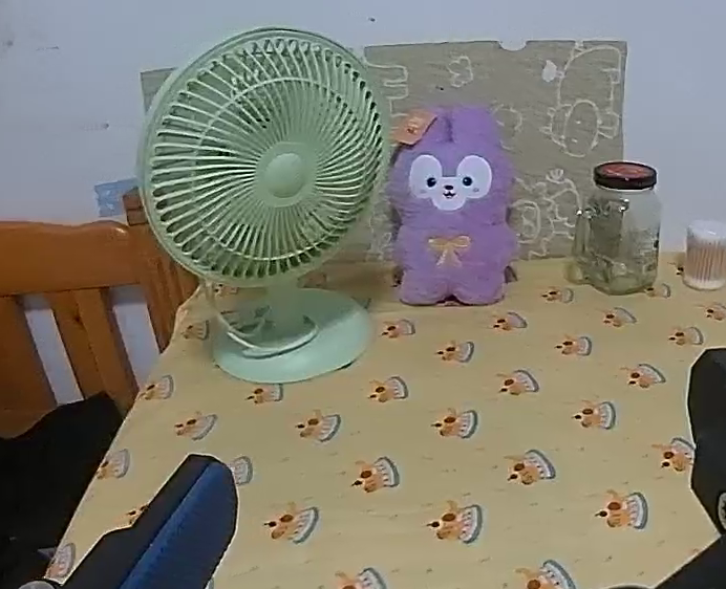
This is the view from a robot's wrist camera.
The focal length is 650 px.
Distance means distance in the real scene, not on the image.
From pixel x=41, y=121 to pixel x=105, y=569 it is 83 cm.
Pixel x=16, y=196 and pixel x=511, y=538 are 78 cm apart.
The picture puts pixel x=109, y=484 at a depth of 50 cm.
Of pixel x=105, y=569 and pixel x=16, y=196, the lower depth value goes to pixel x=105, y=569.
